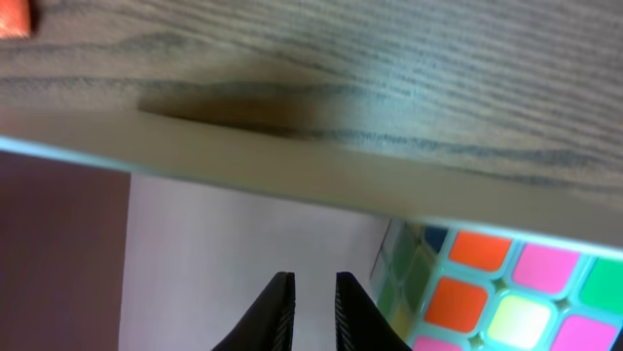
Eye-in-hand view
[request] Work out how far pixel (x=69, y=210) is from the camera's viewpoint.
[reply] 10.5 centimeters
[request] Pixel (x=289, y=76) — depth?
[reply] 13.7 centimeters
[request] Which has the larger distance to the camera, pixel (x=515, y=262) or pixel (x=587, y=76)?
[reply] pixel (x=587, y=76)
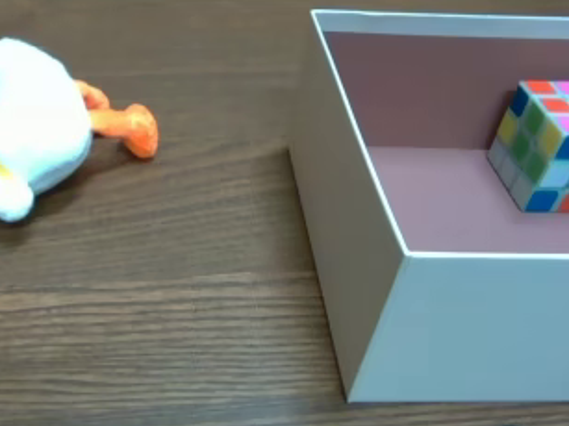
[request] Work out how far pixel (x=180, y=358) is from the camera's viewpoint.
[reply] 26.7 centimeters
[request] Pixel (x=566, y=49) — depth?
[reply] 38.3 centimeters
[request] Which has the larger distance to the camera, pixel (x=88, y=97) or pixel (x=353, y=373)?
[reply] pixel (x=88, y=97)
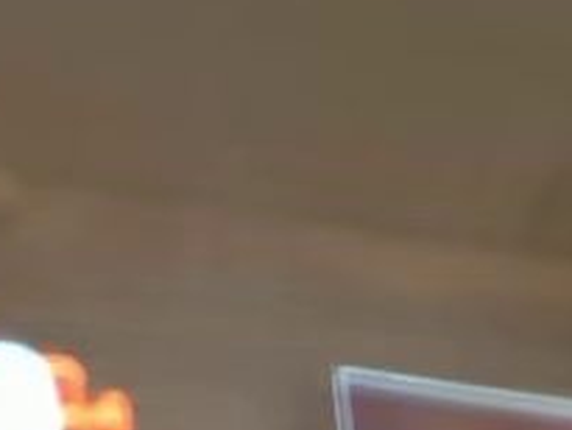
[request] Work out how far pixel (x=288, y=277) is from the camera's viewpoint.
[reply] 69.0 centimeters
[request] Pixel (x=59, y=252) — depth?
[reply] 64.7 centimeters
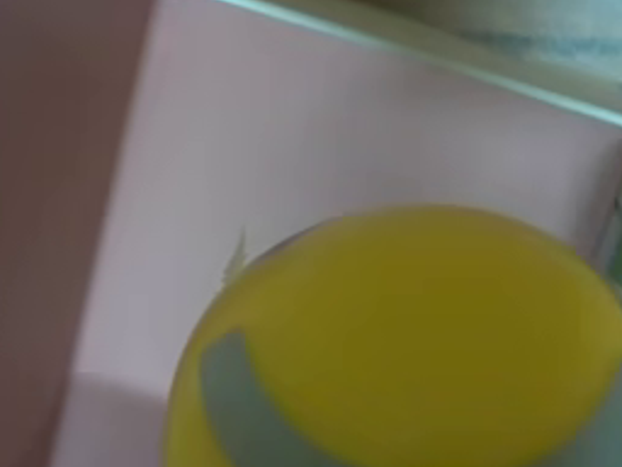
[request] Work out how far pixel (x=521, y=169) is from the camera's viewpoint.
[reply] 19.9 centimeters
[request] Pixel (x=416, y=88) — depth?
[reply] 19.9 centimeters
